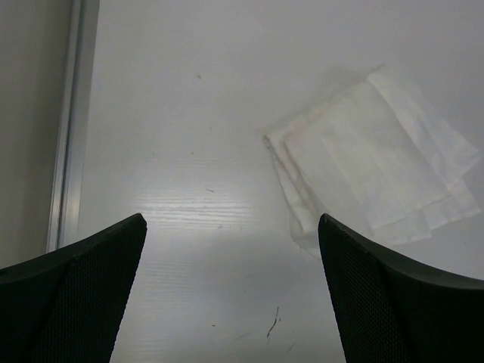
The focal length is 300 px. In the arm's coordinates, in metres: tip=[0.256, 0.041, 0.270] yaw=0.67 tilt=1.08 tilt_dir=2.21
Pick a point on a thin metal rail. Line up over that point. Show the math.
Thin metal rail: at (72, 128)
Spot straight below the gripper: (227, 233)
Gap right in the image ≈ -0.228 m
Gap up in the image ≈ 0.147 m
Image right, in the arm's axes = (cos(yaw), sin(yaw)) = (cos(0.67), sin(0.67)) = (0.784, 0.621)
Image up, in the arm's axes = (-sin(yaw), cos(yaw)) = (-0.621, 0.784)
Move = gap right · image right + gap up · image up = -0.228 · (0.784, 0.621) + 0.147 · (-0.621, 0.784) = (-0.270, -0.026) m
Goal = tip + move = (0.256, 0.041) + (-0.270, -0.026) = (-0.014, 0.015) m
Length of the move = √((-0.270)² + (-0.026)²) = 0.271 m
Lined up before the move (within 0.02 m)? 0.271 ≥ 0.02, so no
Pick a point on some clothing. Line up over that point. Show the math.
Clothing: at (374, 170)
Spot straight below the gripper: (227, 233)
Gap right in the image ≈ 0.210 m
Gap up in the image ≈ 0.091 m
Image right, in the arm's axes = (cos(yaw), sin(yaw)) = (cos(0.67), sin(0.67)) = (0.784, 0.621)
Image up, in the arm's axes = (-sin(yaw), cos(yaw)) = (-0.621, 0.784)
Move = gap right · image right + gap up · image up = 0.210 · (0.784, 0.621) + 0.091 · (-0.621, 0.784) = (0.108, 0.202) m
Goal = tip + move = (0.256, 0.041) + (0.108, 0.202) = (0.364, 0.243) m
Length of the move = √(0.108² + 0.202²) = 0.229 m
Lined up before the move (within 0.02 m)? 0.229 ≥ 0.02, so no
